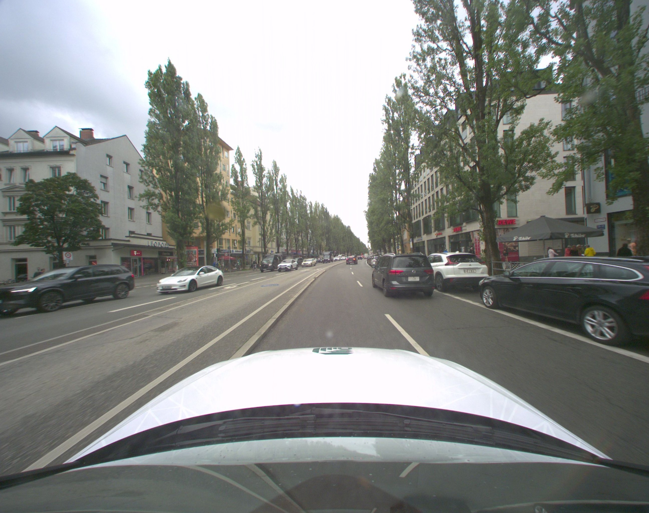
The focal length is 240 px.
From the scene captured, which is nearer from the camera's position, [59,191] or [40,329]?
[40,329]

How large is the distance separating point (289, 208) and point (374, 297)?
6057 cm

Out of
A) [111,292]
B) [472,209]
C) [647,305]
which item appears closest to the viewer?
[647,305]

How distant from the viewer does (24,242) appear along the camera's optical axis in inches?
910

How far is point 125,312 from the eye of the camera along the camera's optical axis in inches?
319

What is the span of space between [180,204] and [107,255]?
9.77 m

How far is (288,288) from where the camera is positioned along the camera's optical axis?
11.2 meters

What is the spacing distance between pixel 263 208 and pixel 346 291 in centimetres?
4732

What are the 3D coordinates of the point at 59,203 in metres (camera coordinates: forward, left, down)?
(22.63, 25.11, -4.72)

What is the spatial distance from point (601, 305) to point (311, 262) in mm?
42828

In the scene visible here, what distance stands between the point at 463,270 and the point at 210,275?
14.0m

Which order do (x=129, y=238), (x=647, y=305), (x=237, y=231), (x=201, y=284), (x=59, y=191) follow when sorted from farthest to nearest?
(x=237, y=231)
(x=129, y=238)
(x=59, y=191)
(x=201, y=284)
(x=647, y=305)

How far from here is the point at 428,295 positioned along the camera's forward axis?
29.4 ft

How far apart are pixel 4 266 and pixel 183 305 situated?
3792cm

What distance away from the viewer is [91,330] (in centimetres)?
546

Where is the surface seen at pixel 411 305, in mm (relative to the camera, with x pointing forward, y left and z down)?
(7330, -2481, 1514)

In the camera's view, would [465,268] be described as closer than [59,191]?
Yes

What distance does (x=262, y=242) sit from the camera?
166ft

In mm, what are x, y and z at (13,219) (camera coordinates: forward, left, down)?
(27913, 36243, -4077)

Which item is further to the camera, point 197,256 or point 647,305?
point 197,256

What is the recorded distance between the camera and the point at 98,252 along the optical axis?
27215 mm

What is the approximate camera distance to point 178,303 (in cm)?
963

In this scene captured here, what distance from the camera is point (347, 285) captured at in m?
12.9
